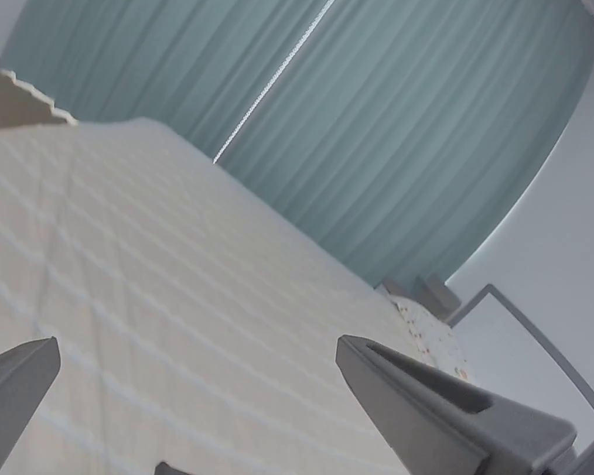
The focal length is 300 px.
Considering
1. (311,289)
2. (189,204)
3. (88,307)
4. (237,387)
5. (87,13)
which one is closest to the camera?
(88,307)

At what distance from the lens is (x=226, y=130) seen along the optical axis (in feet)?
5.109

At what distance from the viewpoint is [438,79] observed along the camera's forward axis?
62.25 inches

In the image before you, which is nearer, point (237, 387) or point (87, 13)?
point (237, 387)

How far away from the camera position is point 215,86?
1455mm

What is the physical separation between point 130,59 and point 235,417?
1741 millimetres

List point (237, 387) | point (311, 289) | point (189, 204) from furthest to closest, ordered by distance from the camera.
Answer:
point (311, 289)
point (189, 204)
point (237, 387)

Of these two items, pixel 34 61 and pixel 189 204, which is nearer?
pixel 189 204

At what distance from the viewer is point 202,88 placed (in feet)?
4.758

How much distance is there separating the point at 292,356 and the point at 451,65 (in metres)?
1.753

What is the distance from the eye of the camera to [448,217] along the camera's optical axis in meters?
1.921

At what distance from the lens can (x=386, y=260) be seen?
78.25 inches

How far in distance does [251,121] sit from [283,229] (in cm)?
65.7

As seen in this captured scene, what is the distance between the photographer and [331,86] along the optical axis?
1536mm

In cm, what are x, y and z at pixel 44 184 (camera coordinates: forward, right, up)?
(39.1, -42.2, 8.3)

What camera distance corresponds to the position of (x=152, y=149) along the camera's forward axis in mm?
912

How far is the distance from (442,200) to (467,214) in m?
0.224

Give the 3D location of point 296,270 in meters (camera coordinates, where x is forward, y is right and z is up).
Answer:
(1.031, 0.001, -0.108)

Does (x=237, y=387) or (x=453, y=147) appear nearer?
(x=237, y=387)

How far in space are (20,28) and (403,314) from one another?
2831 mm

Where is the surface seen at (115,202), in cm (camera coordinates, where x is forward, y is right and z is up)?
(53.0, -35.7, 6.5)

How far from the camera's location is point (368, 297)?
1.479 metres

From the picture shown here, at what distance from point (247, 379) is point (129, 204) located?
41.4cm
